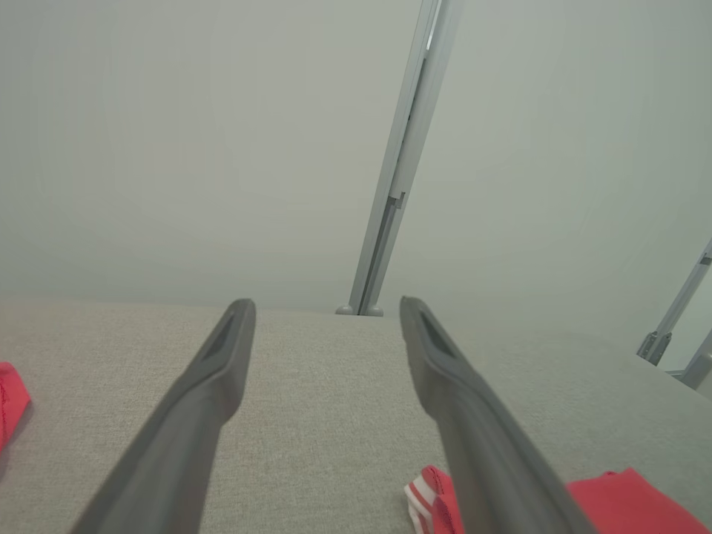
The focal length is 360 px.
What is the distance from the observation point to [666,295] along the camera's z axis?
1.11 m

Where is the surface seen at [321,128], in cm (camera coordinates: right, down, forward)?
(-6.1, -24.2, 64.4)

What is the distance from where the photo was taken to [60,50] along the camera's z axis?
19.07 inches

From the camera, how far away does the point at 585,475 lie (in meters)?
0.29

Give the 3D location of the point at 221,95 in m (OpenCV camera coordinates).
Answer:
(-0.215, -0.274, 0.575)

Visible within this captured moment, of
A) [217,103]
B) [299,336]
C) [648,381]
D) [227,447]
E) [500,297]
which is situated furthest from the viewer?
[500,297]

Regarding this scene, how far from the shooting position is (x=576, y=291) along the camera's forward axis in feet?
3.26

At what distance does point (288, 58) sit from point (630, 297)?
1.09 metres

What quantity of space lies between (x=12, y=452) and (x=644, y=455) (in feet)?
1.63

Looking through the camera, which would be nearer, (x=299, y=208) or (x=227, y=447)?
(x=227, y=447)

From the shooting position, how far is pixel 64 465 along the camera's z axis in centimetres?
19.6

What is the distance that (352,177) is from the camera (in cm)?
69.6

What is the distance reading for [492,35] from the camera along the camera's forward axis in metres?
0.67

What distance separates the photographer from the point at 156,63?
53.0 cm

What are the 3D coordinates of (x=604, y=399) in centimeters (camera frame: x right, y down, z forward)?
(27.9, 15.0, 41.3)

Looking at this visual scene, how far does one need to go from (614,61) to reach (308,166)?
654 millimetres

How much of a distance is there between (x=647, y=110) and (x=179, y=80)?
95.2cm

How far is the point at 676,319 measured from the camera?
1148mm

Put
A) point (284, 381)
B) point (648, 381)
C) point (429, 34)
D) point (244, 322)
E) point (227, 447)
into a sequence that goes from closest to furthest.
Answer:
point (244, 322)
point (227, 447)
point (284, 381)
point (648, 381)
point (429, 34)

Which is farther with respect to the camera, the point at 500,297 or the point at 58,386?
the point at 500,297

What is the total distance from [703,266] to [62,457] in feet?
4.90

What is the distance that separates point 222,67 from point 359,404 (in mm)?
541
